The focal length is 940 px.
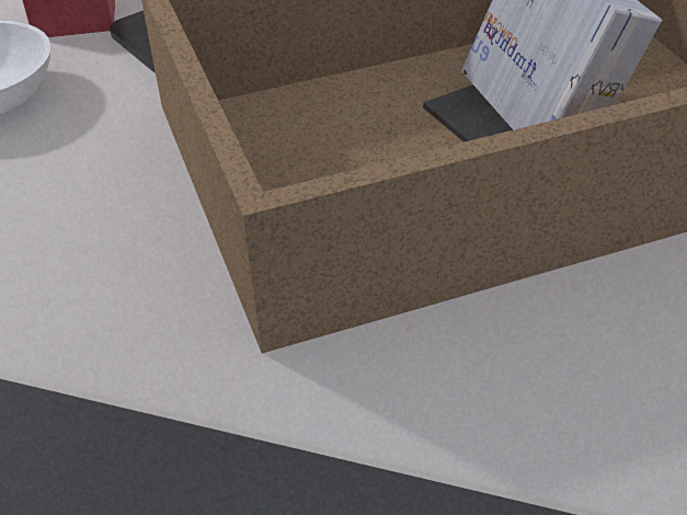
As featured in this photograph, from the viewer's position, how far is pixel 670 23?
54.8 cm

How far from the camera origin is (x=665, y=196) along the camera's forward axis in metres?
0.418

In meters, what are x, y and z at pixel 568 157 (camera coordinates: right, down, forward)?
(0.090, -0.040, 0.381)

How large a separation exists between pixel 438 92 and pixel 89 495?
0.991 ft

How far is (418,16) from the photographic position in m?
0.541

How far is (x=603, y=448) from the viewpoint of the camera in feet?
1.155

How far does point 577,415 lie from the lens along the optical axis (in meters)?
0.364

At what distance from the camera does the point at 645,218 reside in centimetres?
42.3

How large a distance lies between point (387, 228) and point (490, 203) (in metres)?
0.045

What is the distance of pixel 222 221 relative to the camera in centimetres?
40.2

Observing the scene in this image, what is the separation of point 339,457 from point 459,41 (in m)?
0.301

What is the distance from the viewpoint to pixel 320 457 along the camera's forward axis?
0.338 meters

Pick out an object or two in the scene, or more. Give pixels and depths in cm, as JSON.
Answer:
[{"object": "box", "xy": [557, 37], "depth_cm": 44.9}]

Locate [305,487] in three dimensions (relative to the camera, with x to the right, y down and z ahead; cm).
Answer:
(-1.3, 8.0, 32.9)
